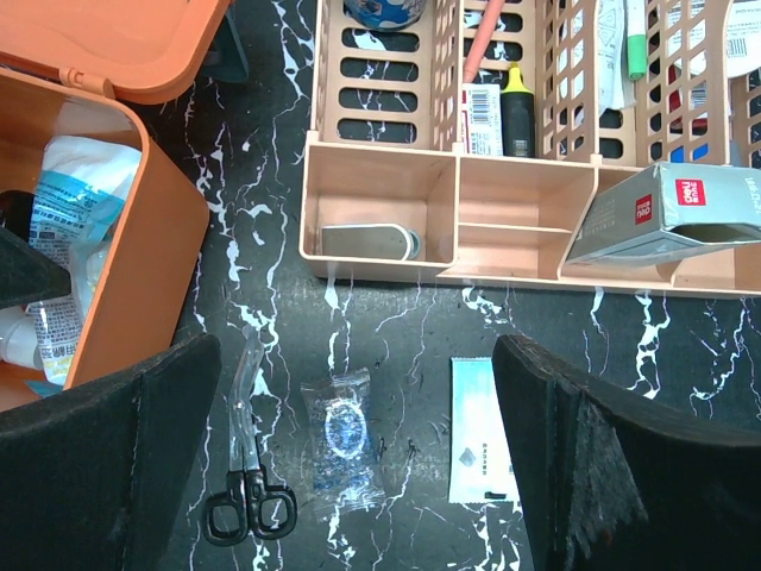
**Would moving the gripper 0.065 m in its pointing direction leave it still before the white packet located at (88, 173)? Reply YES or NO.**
YES

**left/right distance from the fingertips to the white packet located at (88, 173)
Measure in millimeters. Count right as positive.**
-142

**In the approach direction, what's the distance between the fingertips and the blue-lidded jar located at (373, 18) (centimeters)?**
28

